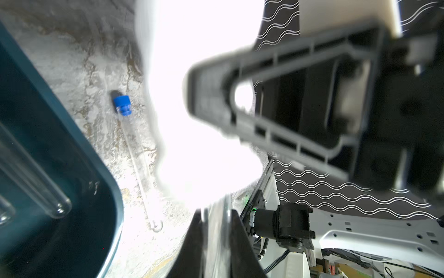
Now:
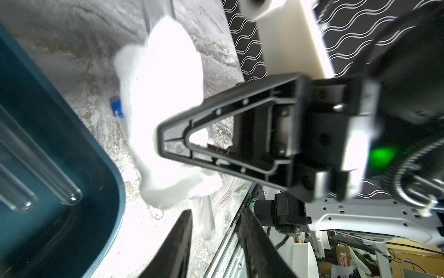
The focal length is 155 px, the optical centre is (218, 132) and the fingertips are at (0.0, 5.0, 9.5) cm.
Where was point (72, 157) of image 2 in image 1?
[61, 162]
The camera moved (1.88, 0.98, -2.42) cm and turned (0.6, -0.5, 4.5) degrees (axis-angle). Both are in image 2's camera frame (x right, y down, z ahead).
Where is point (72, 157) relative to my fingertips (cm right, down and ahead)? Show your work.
Match in image 1: (61, 162)
Lens distortion: small
Without the rotation = (61, 162) rotated by (-0.6, 0.5, -4.5) degrees = (66, 176)
Shift in y = 176 - 157 = 19 px
Pixels from centre = 176 - 132 = 44 px
Depth = (focal length × move down - pixels from centre × move ahead) / shift = (155 × 0.98 - 44 × (-2.42)) / 19 = (151.9 - (-106.48)) / 19 = 258.38 / 19 = 13.6 cm
Right of the camera = (x - centre x) × depth / focal length = (72 - 218) × 13.6 / 155 = -12.8 cm
Down from the camera = (y - centre y) × depth / focal length = (157 - 132) × 13.6 / 155 = 2.2 cm
Offset = (right, down, depth) - fingertips = (-12.8, 2.2, 13.6) - (0.0, 5.0, 9.5) = (-12.8, -2.8, 4.1) cm
Between the fingers? no
